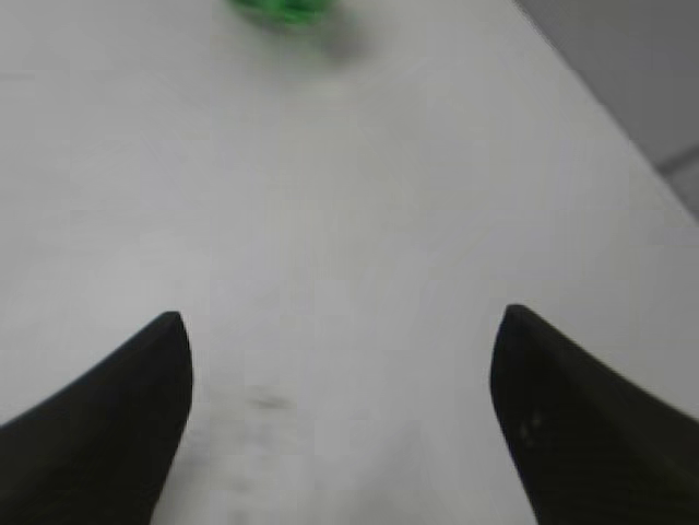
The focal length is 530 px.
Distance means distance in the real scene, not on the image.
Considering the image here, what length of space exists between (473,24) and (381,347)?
199mm

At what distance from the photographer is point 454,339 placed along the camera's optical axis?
23.5cm

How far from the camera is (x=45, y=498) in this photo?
0.06 meters

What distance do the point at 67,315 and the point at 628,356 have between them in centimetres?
24.9

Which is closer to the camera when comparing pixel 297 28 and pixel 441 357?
pixel 441 357

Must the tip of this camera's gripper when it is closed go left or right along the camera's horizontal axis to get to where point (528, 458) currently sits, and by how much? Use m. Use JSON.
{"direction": "right", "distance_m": 0.036}

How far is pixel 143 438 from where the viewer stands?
9.3 cm

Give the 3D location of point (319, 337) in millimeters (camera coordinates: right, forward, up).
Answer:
(-13, 213, -38)

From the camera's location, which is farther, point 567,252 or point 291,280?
point 567,252

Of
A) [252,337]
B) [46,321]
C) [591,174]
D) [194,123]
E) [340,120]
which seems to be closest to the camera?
[46,321]

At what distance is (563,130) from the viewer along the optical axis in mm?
305

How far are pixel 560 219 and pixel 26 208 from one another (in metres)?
0.24

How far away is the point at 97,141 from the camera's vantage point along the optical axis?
20.9 centimetres

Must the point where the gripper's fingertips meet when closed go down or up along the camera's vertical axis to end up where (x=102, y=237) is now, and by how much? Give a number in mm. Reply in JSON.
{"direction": "up", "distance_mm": 27}

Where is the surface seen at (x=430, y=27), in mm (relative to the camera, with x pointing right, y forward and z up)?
(43, 297, 118)

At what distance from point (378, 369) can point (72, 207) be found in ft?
0.43

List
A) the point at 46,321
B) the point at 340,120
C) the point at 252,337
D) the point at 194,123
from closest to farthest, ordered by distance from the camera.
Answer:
1. the point at 46,321
2. the point at 252,337
3. the point at 194,123
4. the point at 340,120

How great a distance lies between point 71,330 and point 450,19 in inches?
9.80

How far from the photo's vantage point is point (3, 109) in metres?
0.20

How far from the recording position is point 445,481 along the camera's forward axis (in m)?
0.21

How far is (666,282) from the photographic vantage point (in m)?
0.29

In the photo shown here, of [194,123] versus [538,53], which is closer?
[194,123]

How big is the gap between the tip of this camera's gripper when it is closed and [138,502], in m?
0.05

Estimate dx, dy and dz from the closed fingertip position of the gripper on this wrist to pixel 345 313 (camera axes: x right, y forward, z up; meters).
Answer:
(-0.001, 0.100, -0.004)

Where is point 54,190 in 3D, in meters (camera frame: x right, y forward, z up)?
(-0.108, 0.197, 0.019)

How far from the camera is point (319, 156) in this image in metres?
0.24

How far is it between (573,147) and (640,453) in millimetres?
261
